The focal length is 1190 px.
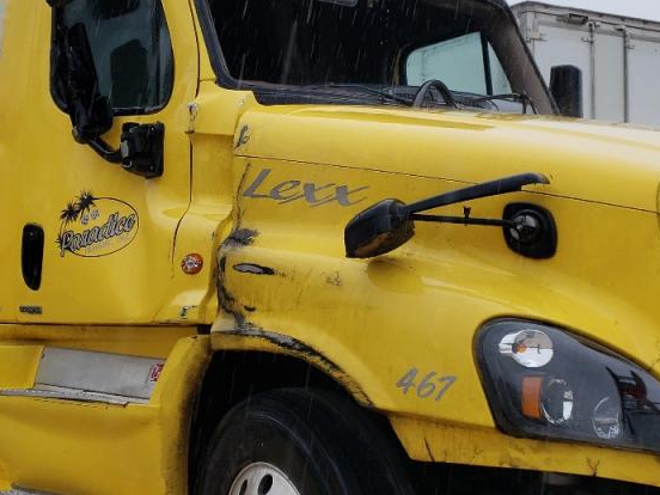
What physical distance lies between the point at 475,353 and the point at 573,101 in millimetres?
2906

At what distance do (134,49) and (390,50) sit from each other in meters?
1.15

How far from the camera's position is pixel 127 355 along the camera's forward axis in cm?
466

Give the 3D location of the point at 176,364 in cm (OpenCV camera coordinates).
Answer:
(-56, 42, 429)

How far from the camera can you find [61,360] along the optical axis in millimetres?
4992

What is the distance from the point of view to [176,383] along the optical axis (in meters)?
4.28

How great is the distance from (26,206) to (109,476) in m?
1.26

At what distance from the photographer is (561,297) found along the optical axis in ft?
11.2

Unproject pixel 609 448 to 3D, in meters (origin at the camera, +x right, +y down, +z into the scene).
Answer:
(0.74, 0.53, 3.22)

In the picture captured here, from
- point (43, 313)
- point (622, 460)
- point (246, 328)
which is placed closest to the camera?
point (622, 460)

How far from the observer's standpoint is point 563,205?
3.48 m

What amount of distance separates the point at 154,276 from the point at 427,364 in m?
1.34

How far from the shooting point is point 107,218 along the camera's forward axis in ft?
15.2

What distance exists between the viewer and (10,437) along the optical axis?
205 inches

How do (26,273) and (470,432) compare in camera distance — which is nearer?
(470,432)

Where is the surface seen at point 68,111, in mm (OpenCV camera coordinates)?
(-1040, -541, 4681)

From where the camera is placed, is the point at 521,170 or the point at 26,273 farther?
the point at 26,273

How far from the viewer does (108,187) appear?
15.2ft

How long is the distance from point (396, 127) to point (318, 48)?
1.06m

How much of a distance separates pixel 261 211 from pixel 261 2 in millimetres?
1027

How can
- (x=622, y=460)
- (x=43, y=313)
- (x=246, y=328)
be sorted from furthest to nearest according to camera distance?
(x=43, y=313)
(x=246, y=328)
(x=622, y=460)

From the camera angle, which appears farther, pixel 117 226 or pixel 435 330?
pixel 117 226

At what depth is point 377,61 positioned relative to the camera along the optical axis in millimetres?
5067
